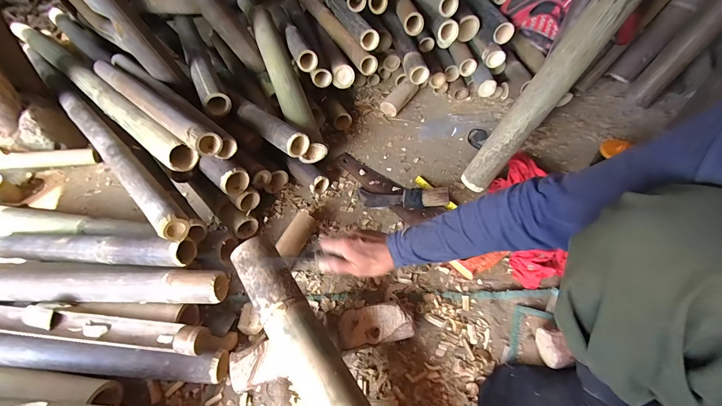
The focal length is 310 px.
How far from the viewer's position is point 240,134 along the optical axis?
84.3 centimetres

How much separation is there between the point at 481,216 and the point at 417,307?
27.7cm

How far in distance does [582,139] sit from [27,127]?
1.576 meters

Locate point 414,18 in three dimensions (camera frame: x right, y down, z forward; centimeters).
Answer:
(14.7, -51.1, 86.9)

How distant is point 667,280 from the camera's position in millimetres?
186

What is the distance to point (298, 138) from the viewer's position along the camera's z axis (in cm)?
73.7

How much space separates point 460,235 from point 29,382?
2.496 feet

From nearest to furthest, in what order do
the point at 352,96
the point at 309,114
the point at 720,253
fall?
the point at 720,253
the point at 309,114
the point at 352,96

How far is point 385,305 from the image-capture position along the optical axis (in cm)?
59.7

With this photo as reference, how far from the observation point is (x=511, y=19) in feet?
3.126

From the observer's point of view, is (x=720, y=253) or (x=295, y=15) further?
(x=295, y=15)

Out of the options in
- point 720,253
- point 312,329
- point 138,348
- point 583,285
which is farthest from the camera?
point 138,348

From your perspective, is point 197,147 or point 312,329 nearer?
point 312,329

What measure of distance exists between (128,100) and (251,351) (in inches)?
27.25

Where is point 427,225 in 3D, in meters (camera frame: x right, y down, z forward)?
(0.106, 0.036, 0.501)

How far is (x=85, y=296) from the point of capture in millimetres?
596

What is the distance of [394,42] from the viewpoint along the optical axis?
0.999 meters

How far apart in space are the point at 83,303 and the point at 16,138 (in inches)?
26.11

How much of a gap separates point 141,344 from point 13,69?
94.4cm

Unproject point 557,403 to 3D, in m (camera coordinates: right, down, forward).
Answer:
(0.296, 0.302, 0.473)

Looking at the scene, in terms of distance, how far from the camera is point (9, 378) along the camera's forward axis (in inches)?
21.25

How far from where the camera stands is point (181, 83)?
0.874 meters
